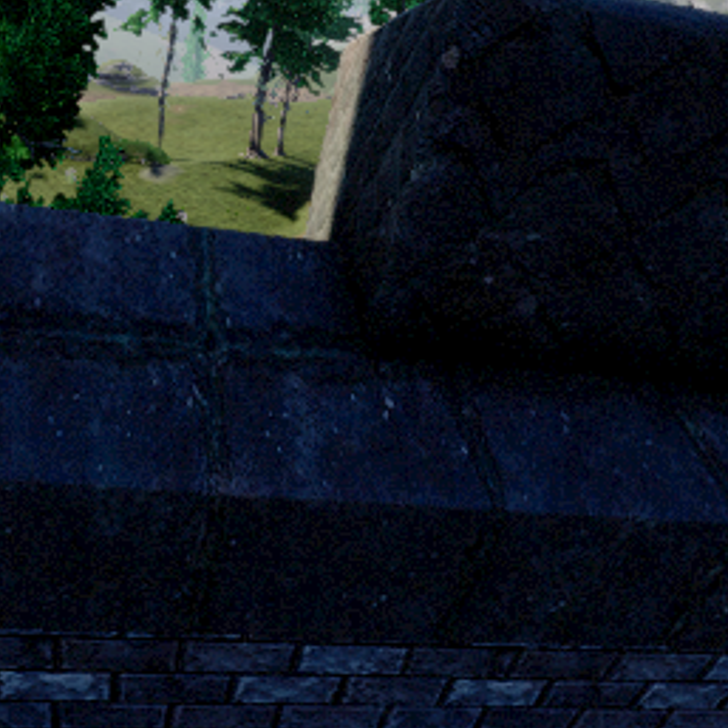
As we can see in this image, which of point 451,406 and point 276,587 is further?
point 451,406

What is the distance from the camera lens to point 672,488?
2.45 meters

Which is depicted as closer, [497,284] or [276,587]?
[276,587]

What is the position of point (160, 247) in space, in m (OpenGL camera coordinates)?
(-0.64, 0.34, -2.90)

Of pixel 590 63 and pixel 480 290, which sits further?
pixel 480 290

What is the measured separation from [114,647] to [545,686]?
1.33 metres

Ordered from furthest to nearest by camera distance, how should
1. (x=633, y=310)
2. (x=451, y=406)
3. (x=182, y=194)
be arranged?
(x=182, y=194)
(x=633, y=310)
(x=451, y=406)

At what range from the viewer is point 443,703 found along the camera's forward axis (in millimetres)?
2710

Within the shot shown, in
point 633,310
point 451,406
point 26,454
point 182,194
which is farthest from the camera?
point 182,194

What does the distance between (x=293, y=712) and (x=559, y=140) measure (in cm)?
175

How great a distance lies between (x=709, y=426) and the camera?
2756mm

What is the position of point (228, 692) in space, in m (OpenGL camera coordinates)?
(-0.40, -0.96, -2.51)

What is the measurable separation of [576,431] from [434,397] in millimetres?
408

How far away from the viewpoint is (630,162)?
2.47 m

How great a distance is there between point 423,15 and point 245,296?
89 centimetres

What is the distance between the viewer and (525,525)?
2281 millimetres

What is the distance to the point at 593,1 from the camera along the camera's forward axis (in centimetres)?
225

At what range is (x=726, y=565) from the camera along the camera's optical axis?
2.51 meters

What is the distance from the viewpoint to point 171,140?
4328 centimetres

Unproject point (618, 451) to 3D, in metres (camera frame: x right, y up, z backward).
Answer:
(0.70, -0.26, -2.54)

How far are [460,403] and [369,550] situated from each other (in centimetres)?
54

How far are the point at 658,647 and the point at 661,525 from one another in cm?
56

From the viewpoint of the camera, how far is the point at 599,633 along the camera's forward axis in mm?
2602
